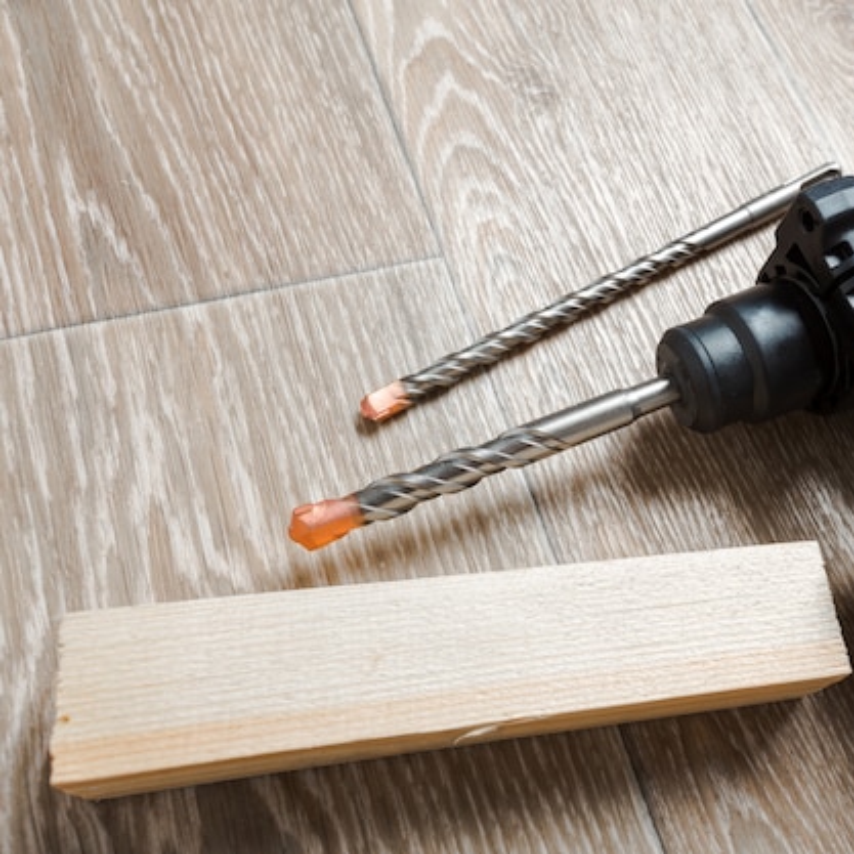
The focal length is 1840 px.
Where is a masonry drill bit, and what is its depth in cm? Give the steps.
Location: (586, 300)
Edge pixels: (361, 414), (836, 168)
Size in pixels = sqrt((836 - 361)**2 + (414 - 168)**2) = 535 px
Real size ~ 16.5 cm
Depth = focal length * real size / size in pixels = 1840 * 16.5 / 535 = 56.7 cm
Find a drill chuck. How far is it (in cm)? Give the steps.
Location: (748, 359)
Edge pixels: (674, 386), (828, 330)
Size in pixels = sqrt((828 - 674)**2 + (386 - 330)**2) = 164 px
Real size ~ 4.7 cm
Depth = focal length * real size / size in pixels = 1840 * 4.7 / 164 = 52.7 cm
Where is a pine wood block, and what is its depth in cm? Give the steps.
Location: (433, 666)
Edge pixels: (58, 709), (832, 611)
Size in pixels = sqrt((832 - 58)**2 + (709 - 611)**2) = 780 px
Real size ~ 20.4 cm
Depth = focal length * real size / size in pixels = 1840 * 20.4 / 780 = 48.1 cm
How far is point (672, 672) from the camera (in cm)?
49.6
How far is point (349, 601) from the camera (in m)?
0.484
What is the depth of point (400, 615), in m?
0.485
